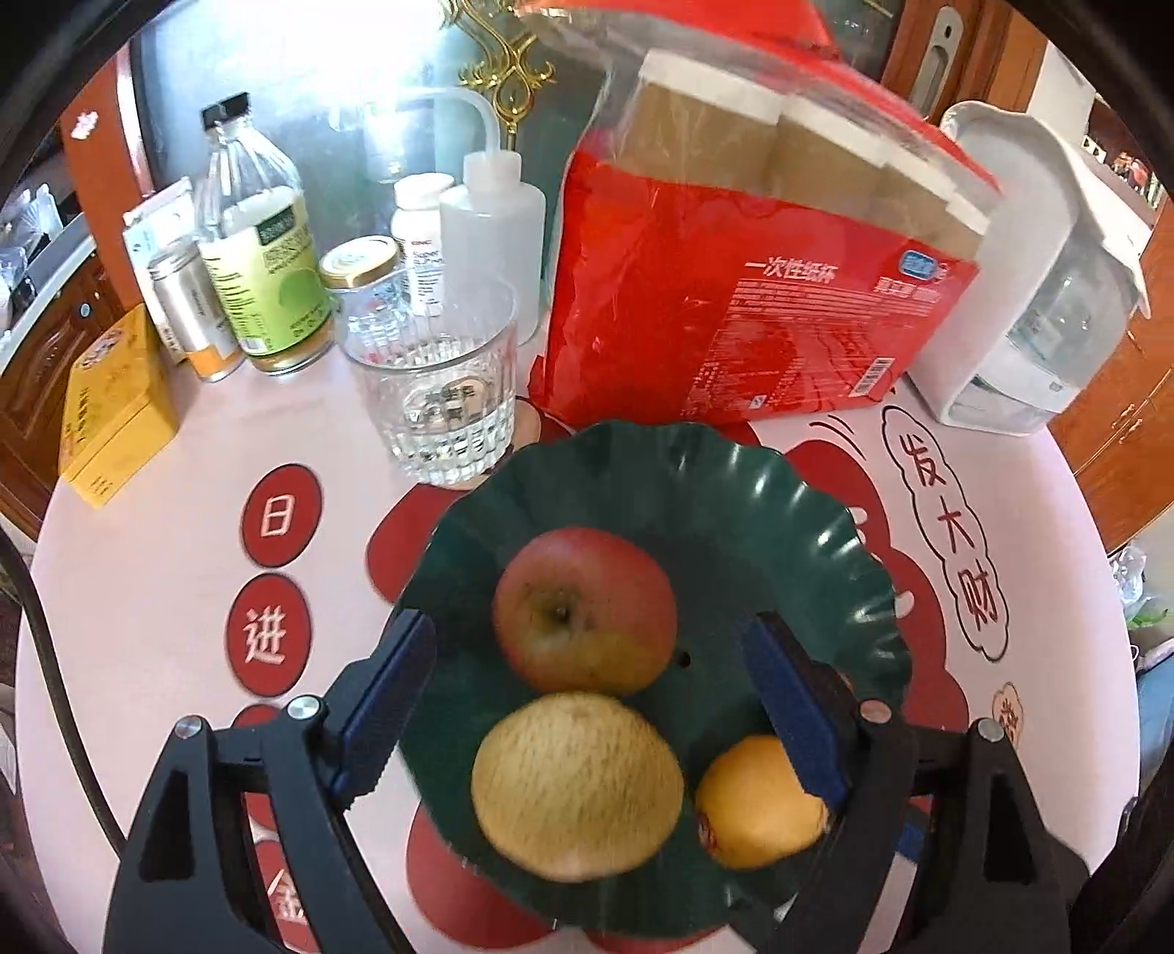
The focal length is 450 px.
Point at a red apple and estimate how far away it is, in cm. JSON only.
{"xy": [585, 609], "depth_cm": 13.9}
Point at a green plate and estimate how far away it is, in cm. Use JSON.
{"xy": [829, 529], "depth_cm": 21.2}
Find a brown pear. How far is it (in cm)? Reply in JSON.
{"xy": [577, 786], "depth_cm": 9.9}
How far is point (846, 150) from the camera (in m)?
0.120
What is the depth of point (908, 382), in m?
0.332
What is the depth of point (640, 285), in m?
0.160
